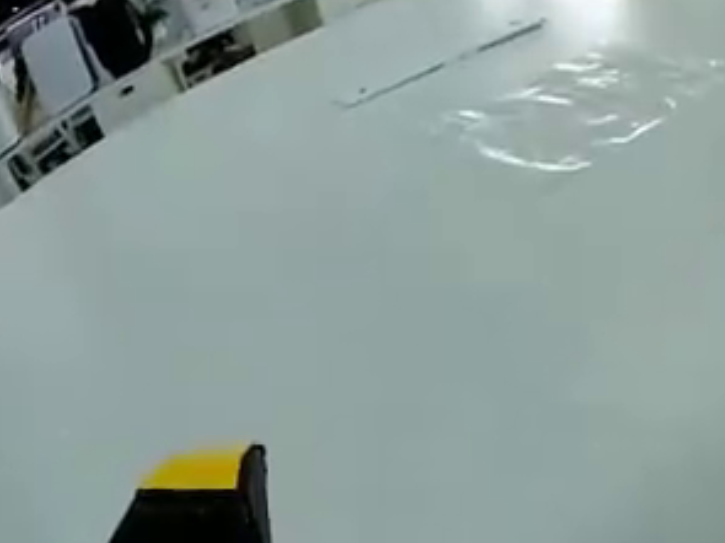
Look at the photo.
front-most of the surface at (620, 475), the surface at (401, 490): the surface at (620, 475)
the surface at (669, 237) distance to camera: 24.4 centimeters
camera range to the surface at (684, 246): 23.5 centimeters
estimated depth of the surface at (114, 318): 41.1 centimeters
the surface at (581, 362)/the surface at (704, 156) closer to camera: the surface at (581, 362)
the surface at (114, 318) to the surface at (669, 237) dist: 42.0 centimeters
